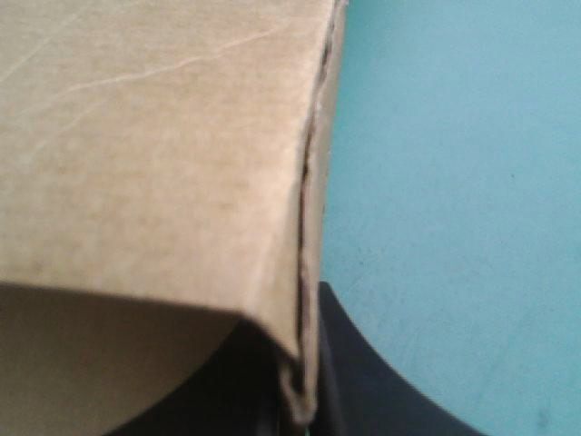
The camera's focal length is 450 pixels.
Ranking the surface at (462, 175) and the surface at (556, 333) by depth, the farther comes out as the surface at (462, 175).
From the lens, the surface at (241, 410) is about 6.5 centimetres away.
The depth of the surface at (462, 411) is 22.9 centimetres.
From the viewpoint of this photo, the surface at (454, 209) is 28.0 centimetres away.
